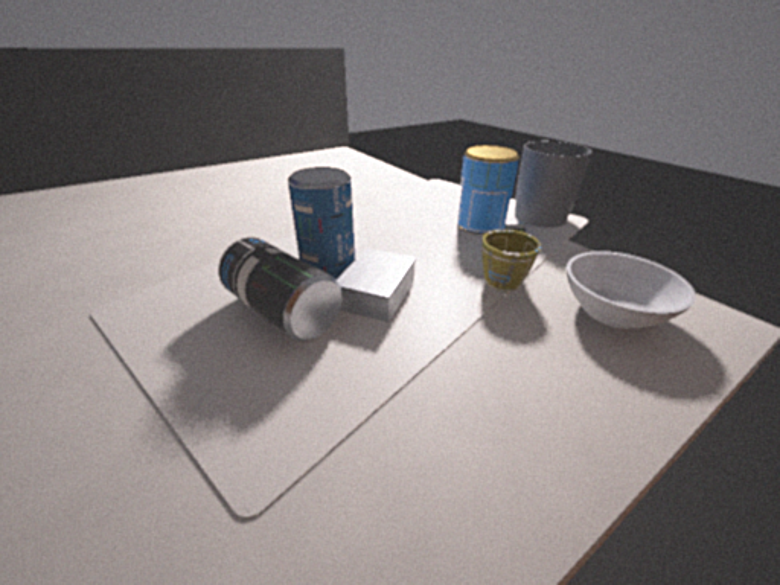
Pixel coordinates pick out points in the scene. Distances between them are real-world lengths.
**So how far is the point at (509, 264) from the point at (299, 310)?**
8.8 in

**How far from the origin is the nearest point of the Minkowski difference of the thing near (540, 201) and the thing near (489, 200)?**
1.1 in

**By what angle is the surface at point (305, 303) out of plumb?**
1 deg

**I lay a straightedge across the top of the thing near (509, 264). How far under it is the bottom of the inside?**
1.9 in

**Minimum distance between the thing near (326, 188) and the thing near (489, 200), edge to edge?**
7.5 in

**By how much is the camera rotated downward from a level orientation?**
34 deg

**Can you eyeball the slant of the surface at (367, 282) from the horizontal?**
0 deg

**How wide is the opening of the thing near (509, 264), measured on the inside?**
2.2 in

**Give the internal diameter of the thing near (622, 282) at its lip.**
4.2 in

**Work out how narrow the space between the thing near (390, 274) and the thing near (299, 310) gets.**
0.2 in

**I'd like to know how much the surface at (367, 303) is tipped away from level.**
90 deg

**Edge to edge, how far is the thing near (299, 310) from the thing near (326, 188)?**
0.6 in

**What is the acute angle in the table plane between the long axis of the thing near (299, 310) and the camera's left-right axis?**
42 deg

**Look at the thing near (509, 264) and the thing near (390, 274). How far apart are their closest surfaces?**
3.0 in

